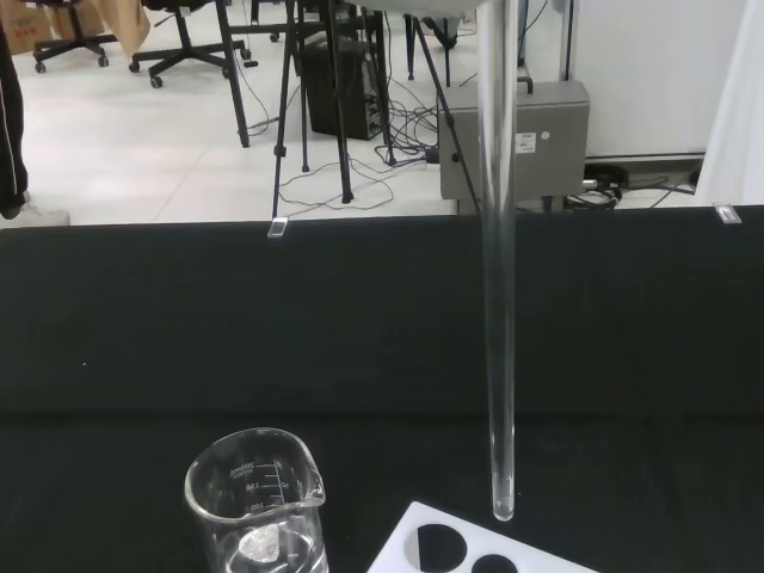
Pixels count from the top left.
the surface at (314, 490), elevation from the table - 0.092 metres
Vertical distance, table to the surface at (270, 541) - 0.066 metres
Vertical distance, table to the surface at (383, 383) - 0.000 metres
